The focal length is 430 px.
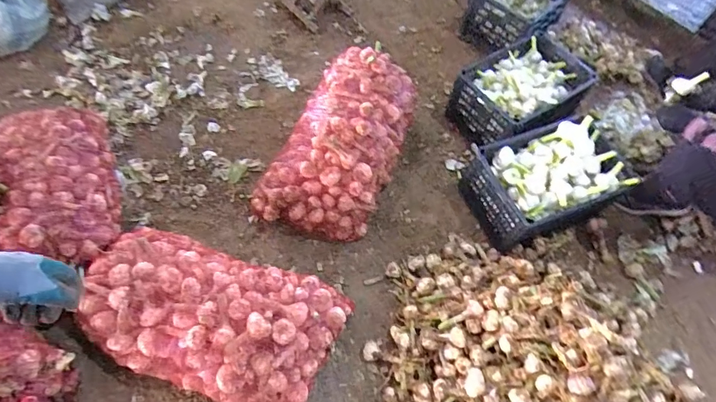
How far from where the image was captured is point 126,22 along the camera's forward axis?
2005 millimetres

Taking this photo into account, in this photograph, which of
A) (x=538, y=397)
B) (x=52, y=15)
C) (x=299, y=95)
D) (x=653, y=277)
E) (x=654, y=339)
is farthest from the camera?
(x=52, y=15)

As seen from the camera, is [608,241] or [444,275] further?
[608,241]

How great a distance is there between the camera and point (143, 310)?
109.2cm

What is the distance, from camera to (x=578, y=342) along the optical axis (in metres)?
1.07

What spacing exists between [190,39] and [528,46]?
144.4 cm

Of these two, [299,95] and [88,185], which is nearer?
[88,185]

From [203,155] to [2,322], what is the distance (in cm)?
76.0

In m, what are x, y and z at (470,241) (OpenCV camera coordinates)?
(0.390, 0.139, 1.474)

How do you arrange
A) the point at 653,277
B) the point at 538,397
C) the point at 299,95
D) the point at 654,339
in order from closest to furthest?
the point at 538,397 < the point at 654,339 < the point at 653,277 < the point at 299,95

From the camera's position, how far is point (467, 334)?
1188mm

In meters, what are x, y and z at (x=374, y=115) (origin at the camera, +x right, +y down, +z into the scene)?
(0.057, -0.290, 1.441)

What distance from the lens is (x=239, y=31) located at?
2147 millimetres

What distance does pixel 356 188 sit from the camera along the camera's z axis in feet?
4.40

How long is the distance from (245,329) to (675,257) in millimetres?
1453

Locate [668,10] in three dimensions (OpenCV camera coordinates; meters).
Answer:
(1.568, -0.961, 2.158)

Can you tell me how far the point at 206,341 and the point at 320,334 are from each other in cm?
29.1

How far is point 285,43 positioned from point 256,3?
0.864ft

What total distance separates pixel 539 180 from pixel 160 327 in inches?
46.52

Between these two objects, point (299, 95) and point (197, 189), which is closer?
point (197, 189)

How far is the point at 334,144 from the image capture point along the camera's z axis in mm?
1375

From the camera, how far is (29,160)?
1.29m

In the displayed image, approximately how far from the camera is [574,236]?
1477 millimetres
